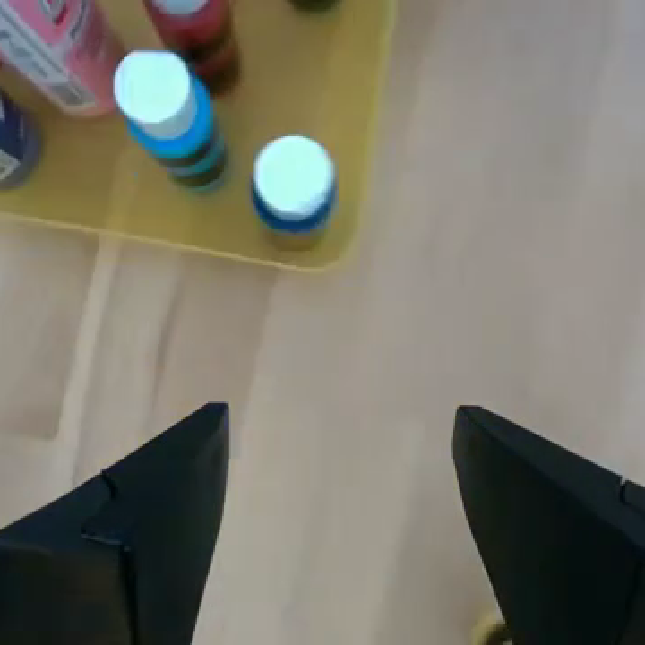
> From which side should air be blown at the blue paint bottle at (160, 92) to move it toward the photo's middle, left or right?
Left
> If the arm picks up objects in order from the right of the image to the left, which does it grab first, the white cap at (294, 176) or the blue paint bottle at (160, 92)?
The white cap
> Would you be wrong to say the yellow tray at (99, 189) is in neither the centre nor the right of the picture?
No
